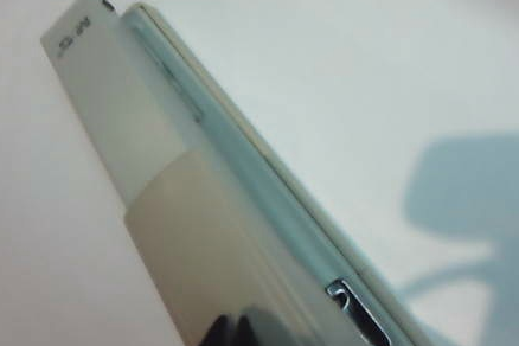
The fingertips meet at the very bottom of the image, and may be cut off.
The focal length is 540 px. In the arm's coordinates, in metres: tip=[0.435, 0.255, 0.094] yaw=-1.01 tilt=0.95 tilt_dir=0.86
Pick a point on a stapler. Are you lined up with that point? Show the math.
Stapler: at (242, 242)
Spot straight below the gripper: (250, 330)
Offset right in the image ≈ -0.005 m
Offset up in the image ≈ 0.017 m
Image right, in the arm's axes = (cos(yaw), sin(yaw)) = (cos(-1.01), sin(-1.01)) = (0.532, -0.847)
Image up, in the arm's axes = (-sin(yaw), cos(yaw)) = (0.847, 0.532)
Move = offset right × image right + offset up × image up = -0.005 × (0.532, -0.847) + 0.017 × (0.847, 0.532) = (0.012, 0.013) m
New position = tip + move = (0.435, 0.255) + (0.012, 0.013) = (0.447, 0.268) m
Length of the move = √(0.012² + 0.013²) = 0.018 m
Lined up (within 0.02 m)? 0.018 < 0.02, so yes
